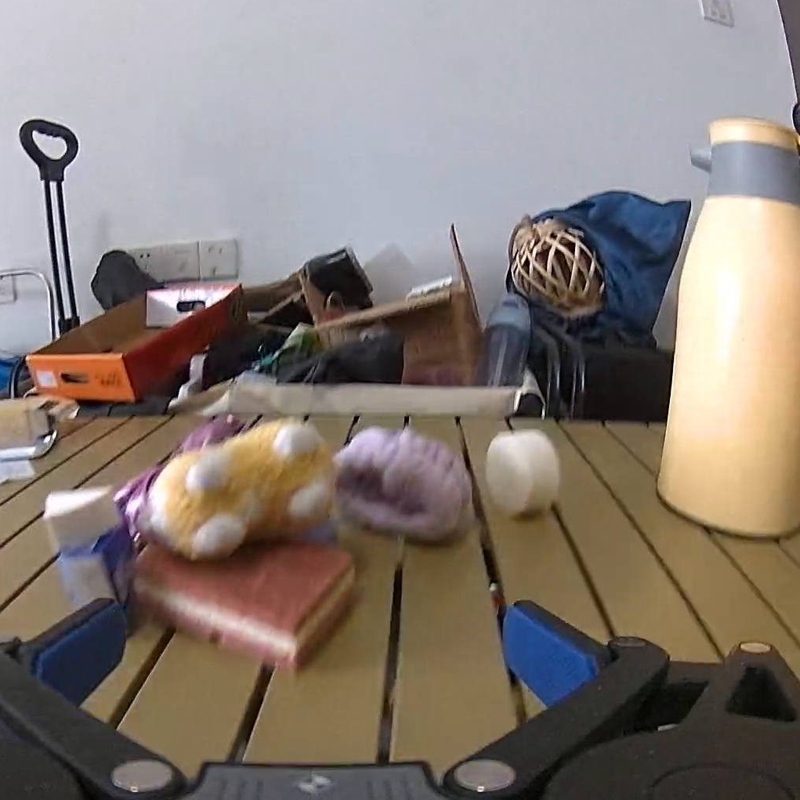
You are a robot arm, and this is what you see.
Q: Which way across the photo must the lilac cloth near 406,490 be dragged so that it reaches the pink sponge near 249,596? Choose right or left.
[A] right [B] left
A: B
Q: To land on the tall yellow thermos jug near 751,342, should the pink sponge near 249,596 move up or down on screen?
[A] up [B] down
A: A
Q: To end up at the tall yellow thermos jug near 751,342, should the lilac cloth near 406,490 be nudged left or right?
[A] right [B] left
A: A
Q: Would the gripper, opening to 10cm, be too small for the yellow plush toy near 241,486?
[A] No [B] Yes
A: A
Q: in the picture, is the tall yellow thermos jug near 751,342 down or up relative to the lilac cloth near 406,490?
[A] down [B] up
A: B
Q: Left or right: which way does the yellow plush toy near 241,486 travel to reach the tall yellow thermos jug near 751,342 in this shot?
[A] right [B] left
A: A
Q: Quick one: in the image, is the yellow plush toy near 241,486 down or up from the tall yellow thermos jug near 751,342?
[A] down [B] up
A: A
